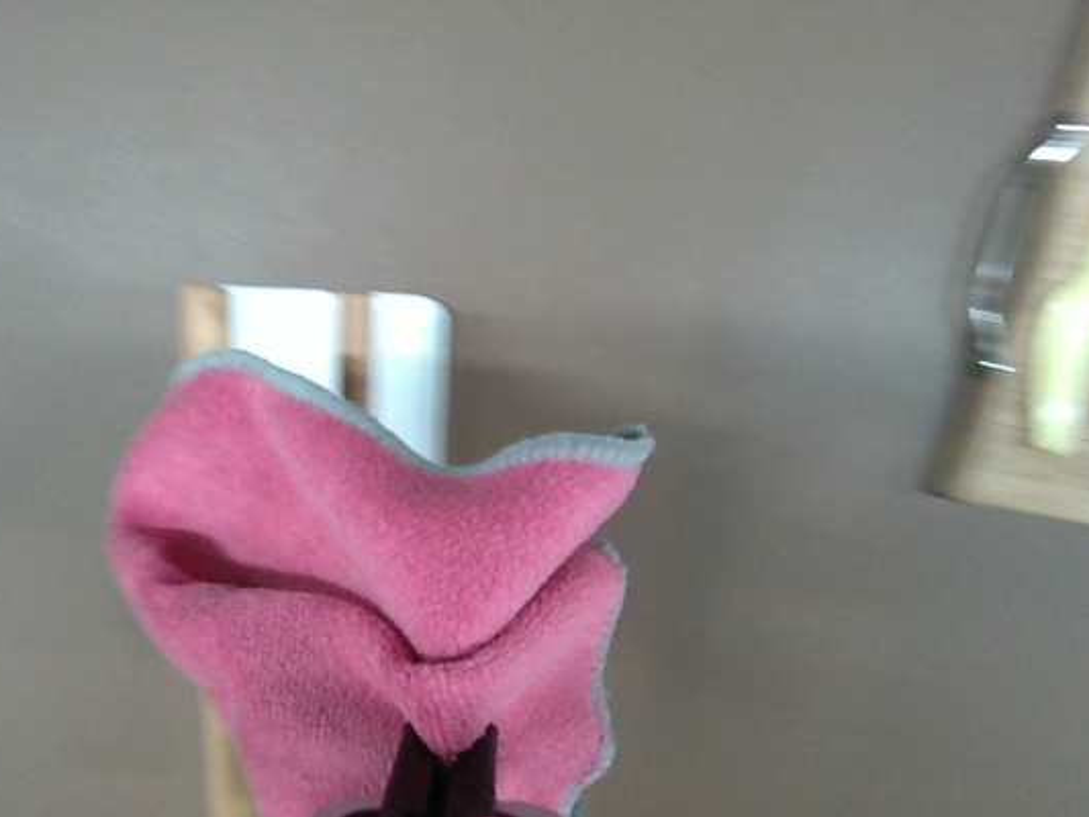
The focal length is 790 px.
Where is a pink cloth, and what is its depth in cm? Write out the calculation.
Pixel: (344, 587)
Edge pixels: (120, 582), (606, 646)
Apparent size = √((606 − 120)² + (646 − 582)²) = 490 px
Actual size ≈ 10.8 cm
Depth = focal length × actual size / apparent size = 790 × 10.8 / 490 = 17.4 cm
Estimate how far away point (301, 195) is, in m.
0.35
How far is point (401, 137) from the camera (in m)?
0.35
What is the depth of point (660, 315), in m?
0.37
